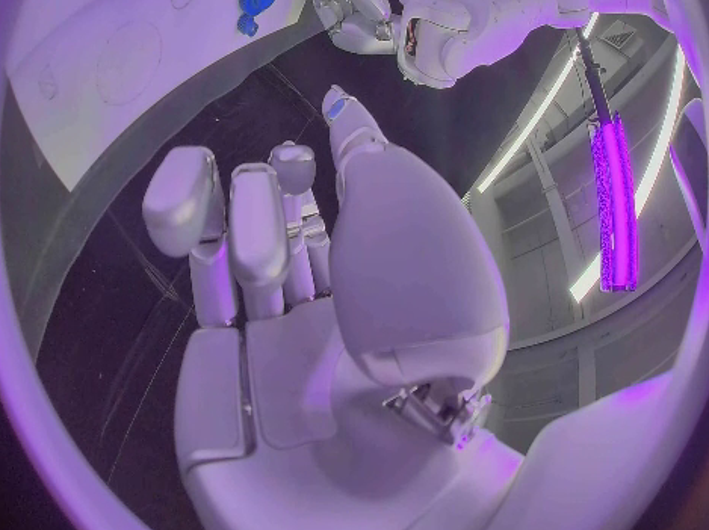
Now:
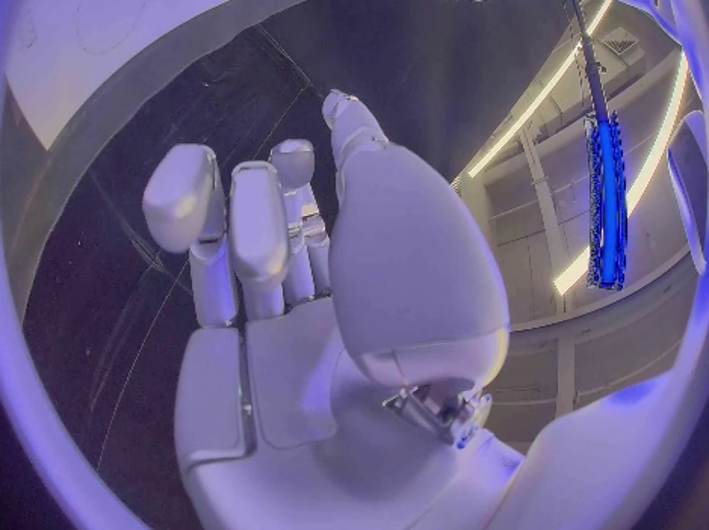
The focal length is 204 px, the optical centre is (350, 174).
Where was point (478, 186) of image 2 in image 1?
[488, 200]
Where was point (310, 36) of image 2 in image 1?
[316, 68]
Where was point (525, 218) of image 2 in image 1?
[537, 228]
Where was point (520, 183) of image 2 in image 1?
[531, 193]
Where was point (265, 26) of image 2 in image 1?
[274, 64]
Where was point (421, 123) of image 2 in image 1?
[427, 144]
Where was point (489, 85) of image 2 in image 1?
[492, 99]
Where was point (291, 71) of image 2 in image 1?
[298, 103]
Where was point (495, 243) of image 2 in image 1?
[509, 256]
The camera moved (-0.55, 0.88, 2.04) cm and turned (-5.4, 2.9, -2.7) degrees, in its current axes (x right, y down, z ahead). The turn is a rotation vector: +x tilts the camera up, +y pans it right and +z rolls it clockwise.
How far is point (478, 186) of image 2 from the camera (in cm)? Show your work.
Match in image 1: (488, 200)
Lens distortion: too large to triangulate
Depth ≈ 244.3 cm
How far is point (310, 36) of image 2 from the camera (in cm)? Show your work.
Match in image 1: (316, 68)
Lens distortion: too large to triangulate
Depth ≈ 87.2 cm
